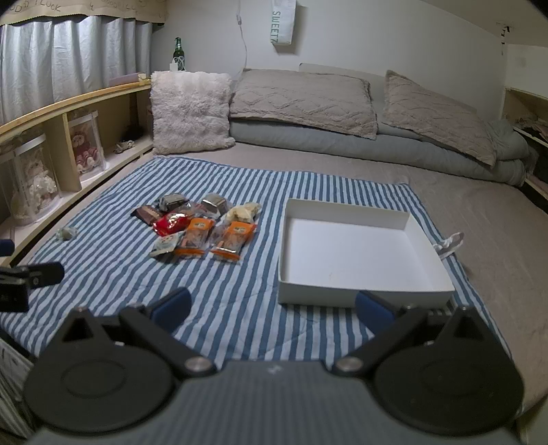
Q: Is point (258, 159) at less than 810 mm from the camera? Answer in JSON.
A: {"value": false}
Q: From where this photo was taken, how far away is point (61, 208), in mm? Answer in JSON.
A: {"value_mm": 541}
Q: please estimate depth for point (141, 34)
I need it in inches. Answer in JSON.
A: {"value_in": 38.6}
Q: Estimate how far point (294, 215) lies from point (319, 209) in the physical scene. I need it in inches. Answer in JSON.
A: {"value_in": 2.5}
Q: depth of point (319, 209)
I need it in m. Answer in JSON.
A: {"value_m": 0.610}
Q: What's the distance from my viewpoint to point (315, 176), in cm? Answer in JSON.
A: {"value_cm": 84.1}
